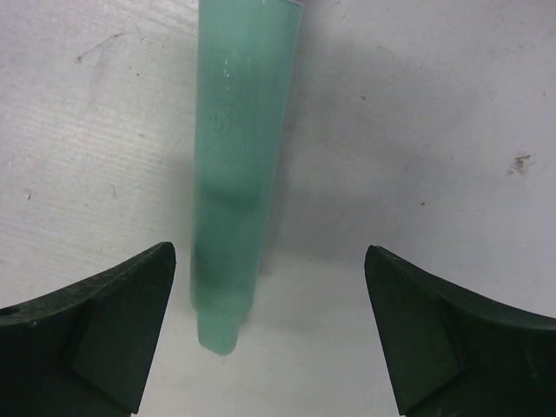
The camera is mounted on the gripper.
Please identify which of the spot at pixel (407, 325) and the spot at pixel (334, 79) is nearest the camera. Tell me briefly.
The spot at pixel (407, 325) is in front.
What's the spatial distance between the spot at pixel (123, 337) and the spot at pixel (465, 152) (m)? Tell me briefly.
That's roughly 0.165 meters.
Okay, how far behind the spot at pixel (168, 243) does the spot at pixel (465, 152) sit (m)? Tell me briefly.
Approximately 0.026 meters.
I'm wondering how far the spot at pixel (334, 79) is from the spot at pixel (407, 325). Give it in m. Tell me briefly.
Close to 0.102 meters.
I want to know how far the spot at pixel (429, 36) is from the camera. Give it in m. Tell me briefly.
The depth is 0.142 meters.
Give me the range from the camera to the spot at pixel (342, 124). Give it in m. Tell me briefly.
The spot at pixel (342, 124) sits about 0.155 meters away.
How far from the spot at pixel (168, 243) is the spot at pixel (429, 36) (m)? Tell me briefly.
0.139 meters or so.
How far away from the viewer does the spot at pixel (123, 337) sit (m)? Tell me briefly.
The camera is 0.097 meters from the spot at pixel (123, 337).
